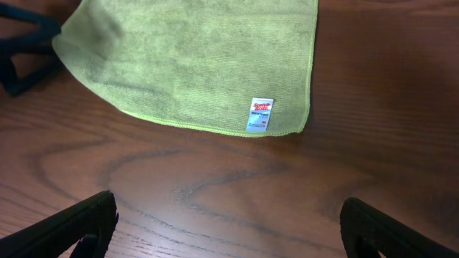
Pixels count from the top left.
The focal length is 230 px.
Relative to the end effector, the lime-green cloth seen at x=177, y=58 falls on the left.
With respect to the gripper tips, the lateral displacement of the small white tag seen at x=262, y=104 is 3.5 cm to the right.
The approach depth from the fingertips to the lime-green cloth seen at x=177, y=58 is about 20.4 cm.
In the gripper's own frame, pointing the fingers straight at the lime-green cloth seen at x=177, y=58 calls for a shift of 5.9 cm to the left and 3.3 cm up.
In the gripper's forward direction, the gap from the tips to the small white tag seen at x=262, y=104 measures 15.5 cm.
